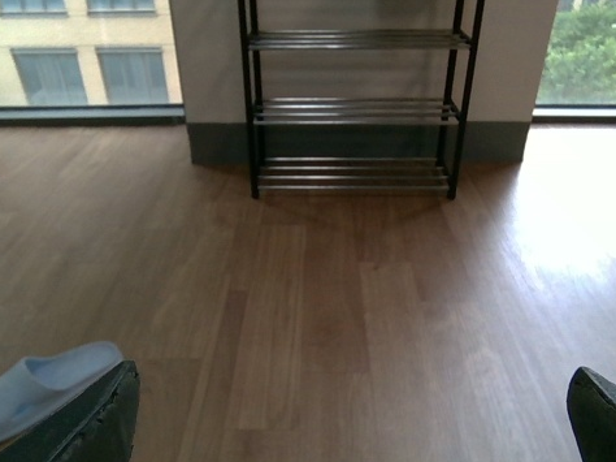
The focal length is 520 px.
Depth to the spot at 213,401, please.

It's roughly 722 millimeters from the lens.

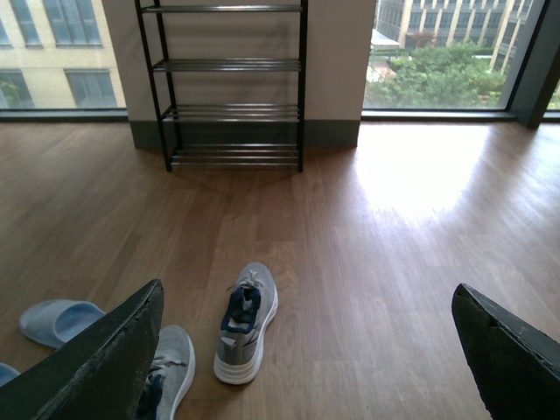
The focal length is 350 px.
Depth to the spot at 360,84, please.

It's roughly 1309 millimeters from the lens.

